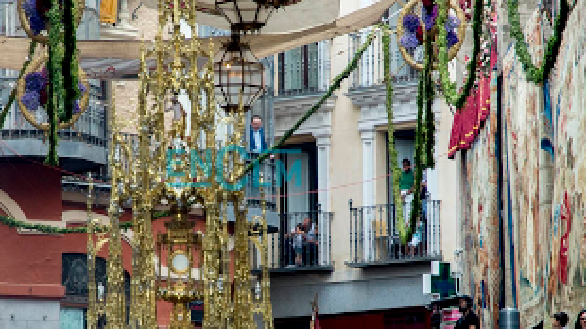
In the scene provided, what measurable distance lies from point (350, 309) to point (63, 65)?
25.5 metres

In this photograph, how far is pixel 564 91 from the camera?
74.0 ft

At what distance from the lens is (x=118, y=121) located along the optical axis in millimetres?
16638

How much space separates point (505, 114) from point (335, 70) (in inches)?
510

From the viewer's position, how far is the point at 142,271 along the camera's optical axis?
15.7m

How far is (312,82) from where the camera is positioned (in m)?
41.5

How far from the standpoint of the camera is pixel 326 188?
40.5 meters

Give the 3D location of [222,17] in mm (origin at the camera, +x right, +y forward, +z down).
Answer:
(-861, 22021, -1777)

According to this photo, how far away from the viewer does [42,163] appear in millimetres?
36234

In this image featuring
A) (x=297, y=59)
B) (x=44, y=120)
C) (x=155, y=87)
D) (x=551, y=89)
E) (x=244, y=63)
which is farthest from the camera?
(x=297, y=59)

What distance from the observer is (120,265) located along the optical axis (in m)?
16.3

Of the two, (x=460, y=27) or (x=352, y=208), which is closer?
(x=460, y=27)

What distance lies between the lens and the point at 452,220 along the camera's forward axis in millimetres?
39622

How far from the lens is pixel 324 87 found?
41430mm

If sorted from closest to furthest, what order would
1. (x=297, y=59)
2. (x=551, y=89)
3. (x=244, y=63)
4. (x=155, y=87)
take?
1. (x=155, y=87)
2. (x=244, y=63)
3. (x=551, y=89)
4. (x=297, y=59)

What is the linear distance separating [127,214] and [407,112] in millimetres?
6985

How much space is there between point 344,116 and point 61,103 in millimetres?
25934

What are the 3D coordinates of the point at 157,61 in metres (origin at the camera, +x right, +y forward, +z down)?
(-1.19, 15.94, -0.91)

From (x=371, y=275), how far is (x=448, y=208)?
7.46ft

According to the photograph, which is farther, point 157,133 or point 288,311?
point 288,311

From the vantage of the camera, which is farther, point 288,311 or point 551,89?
point 288,311

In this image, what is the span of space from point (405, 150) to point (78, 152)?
786 cm

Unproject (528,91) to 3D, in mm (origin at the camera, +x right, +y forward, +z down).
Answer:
(3327, 25805, -1028)
